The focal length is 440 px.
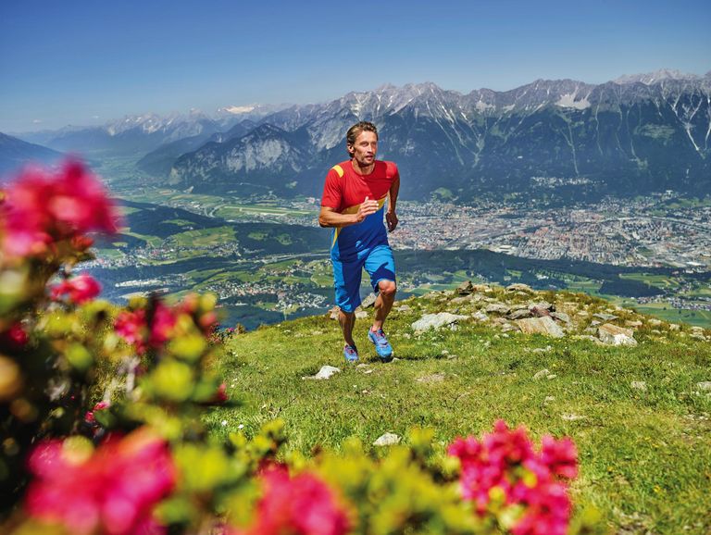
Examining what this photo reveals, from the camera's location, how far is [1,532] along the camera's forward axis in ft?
4.49

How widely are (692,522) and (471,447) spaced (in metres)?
2.90

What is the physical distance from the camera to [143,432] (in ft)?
4.58

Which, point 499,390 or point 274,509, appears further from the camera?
point 499,390

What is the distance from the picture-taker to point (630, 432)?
553 cm

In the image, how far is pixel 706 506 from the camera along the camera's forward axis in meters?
3.86

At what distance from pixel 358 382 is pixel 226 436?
4.12 meters

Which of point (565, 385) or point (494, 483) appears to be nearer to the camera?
point (494, 483)

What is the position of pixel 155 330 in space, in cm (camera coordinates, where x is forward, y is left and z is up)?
(216, 98, -31)

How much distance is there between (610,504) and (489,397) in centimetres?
358

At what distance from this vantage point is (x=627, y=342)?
11742mm

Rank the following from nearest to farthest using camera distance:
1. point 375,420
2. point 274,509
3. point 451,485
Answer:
point 274,509 → point 451,485 → point 375,420

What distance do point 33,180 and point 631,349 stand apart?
40.3ft

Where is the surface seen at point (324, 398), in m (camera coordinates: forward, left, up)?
(8.16, 0.57, -2.43)

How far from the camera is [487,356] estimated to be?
10.8 metres

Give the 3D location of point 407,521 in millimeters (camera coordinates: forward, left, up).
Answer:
(1618, -192, -934)

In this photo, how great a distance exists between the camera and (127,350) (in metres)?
2.55

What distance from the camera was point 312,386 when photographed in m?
9.50

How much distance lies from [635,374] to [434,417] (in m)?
4.39

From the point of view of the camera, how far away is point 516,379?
8664 mm

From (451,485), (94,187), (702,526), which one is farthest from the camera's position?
(702,526)

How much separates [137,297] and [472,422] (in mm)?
5069
